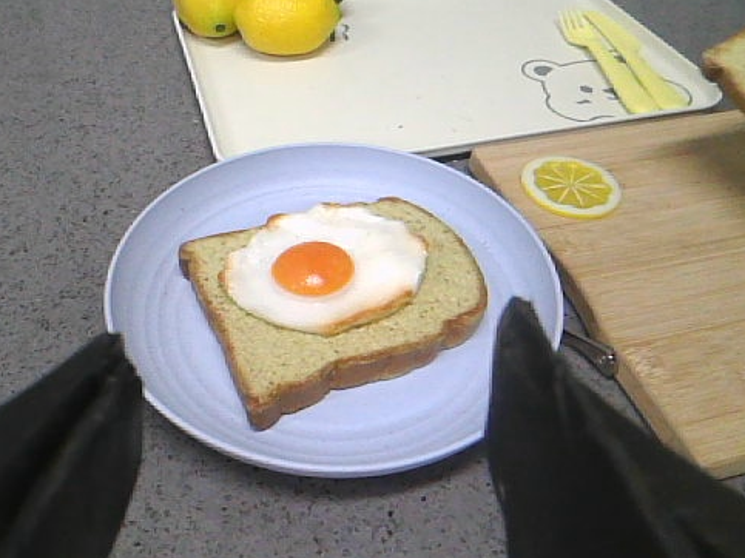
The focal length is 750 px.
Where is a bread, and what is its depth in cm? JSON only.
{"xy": [284, 369], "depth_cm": 34.2}
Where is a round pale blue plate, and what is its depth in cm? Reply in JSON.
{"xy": [403, 423], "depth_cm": 34.5}
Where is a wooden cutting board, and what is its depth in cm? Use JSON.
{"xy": [697, 279], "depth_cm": 40.3}
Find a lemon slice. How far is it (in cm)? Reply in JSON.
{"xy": [571, 187], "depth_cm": 45.7}
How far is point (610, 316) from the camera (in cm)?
38.1
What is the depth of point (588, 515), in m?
0.085
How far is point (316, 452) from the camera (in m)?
0.329
